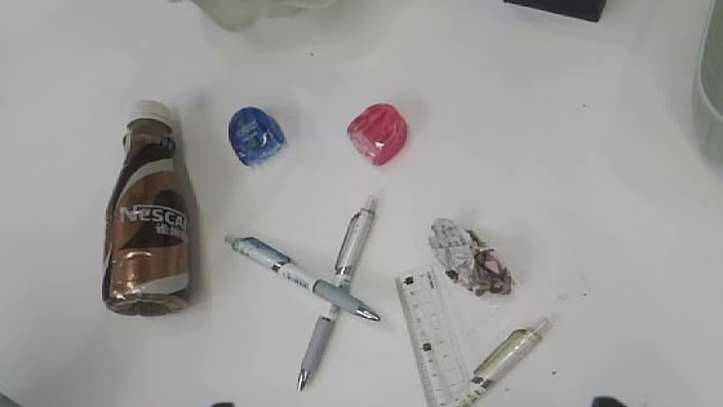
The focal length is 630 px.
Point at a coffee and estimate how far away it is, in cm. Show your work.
Pixel: (147, 224)
Endpoints: (151, 101), (151, 315)
Apparent size = 315 - 101 = 214 px
True size: about 17.1 cm
Depth = focal length * true size / apparent size = 630 * 17.1 / 214 = 50.3 cm
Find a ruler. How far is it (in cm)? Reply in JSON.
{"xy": [443, 383], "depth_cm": 42.8}
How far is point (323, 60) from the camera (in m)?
0.50
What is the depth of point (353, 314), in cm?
45.9
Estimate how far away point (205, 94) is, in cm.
52.7
